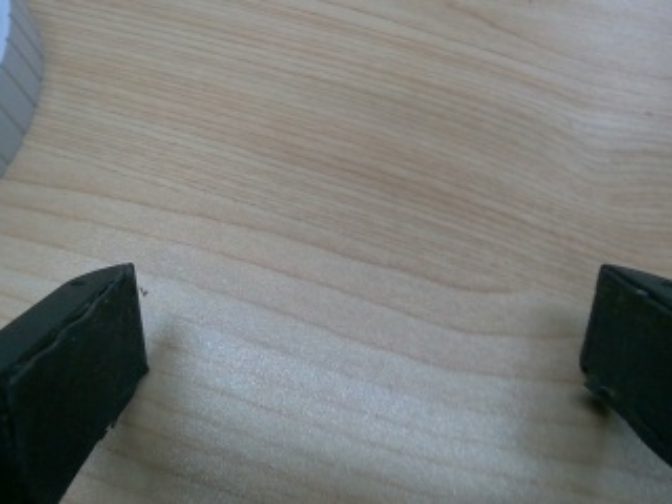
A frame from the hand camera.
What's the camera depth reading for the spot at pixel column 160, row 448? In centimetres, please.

About 8.7 centimeters.

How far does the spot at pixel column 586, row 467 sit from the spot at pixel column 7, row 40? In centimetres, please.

About 16.9 centimeters.

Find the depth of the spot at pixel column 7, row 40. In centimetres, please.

About 11.8 centimeters.

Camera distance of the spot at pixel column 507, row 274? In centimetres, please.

About 10.6 centimeters.

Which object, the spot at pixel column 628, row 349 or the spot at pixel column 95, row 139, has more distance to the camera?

The spot at pixel column 95, row 139.

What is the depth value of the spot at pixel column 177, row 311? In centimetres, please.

About 9.9 centimeters.

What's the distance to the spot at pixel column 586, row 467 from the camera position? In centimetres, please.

About 8.8 centimeters.

